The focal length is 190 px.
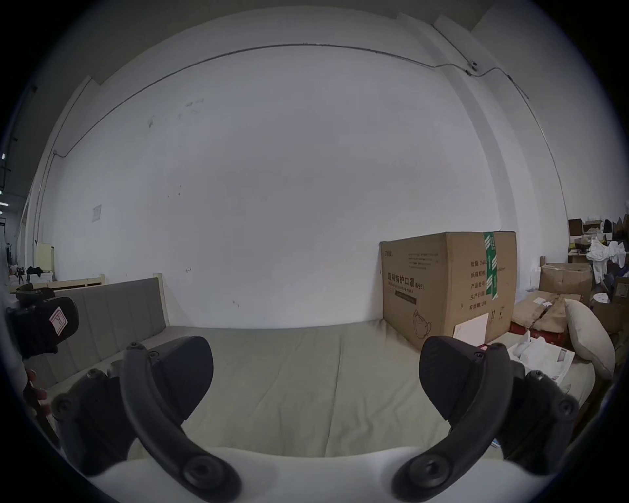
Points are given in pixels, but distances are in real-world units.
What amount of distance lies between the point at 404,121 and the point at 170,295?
2.23 metres

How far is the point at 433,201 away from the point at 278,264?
46.35 inches

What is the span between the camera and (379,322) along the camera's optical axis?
1049 millimetres

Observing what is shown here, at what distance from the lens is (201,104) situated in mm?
1079

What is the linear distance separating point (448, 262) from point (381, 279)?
2.053 ft

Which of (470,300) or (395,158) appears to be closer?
(470,300)

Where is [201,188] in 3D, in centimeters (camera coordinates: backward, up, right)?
(-107.1, 43.2, -77.1)

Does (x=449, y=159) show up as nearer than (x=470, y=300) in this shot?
No

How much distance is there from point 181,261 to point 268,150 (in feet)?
3.12

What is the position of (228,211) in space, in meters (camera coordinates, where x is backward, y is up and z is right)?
(-1.081, 0.256, -0.547)

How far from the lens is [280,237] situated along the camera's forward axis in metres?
1.10

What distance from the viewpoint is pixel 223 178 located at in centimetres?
108.2

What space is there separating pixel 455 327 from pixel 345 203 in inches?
35.44

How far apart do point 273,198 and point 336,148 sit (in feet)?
1.80

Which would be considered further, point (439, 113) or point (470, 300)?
point (439, 113)

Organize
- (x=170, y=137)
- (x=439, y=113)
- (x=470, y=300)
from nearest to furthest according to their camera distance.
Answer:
(x=470, y=300)
(x=170, y=137)
(x=439, y=113)

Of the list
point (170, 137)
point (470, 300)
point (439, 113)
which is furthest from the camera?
point (439, 113)

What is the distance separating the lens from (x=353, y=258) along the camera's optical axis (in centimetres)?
112.3

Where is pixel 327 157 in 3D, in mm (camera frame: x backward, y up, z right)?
(-1124, 620, 85)

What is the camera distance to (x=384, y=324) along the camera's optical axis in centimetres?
100.4

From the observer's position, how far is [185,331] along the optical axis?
93.9 centimetres

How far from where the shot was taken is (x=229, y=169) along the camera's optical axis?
108.6 centimetres

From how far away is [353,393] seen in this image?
46.3cm
